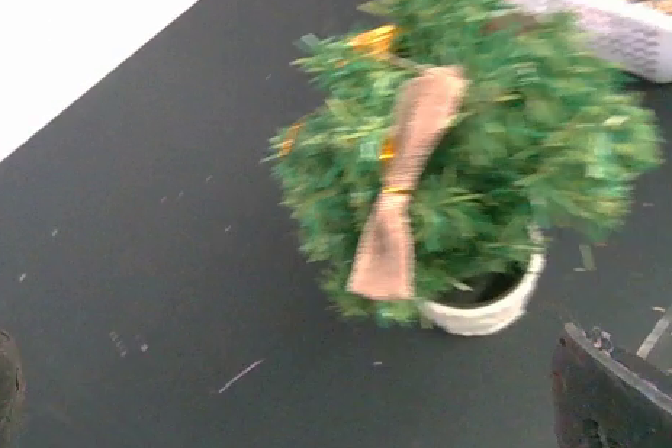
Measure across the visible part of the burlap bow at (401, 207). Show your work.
True size ~ 10.8 cm
Edge pixels: (378, 299), (437, 67)
Size in the image = sqrt((437 - 378)**2 + (299 - 67)**2) = 239 px
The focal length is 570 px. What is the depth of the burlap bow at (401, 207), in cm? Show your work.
Depth = focal length * true size / size in the image = 570 * 10.8 / 239 = 25.8 cm
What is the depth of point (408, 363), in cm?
43.8
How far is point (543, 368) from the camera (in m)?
0.406
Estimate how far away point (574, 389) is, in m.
0.084
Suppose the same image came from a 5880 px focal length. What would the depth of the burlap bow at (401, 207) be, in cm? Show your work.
Depth = focal length * true size / size in the image = 5880 * 10.8 / 239 = 265.7 cm
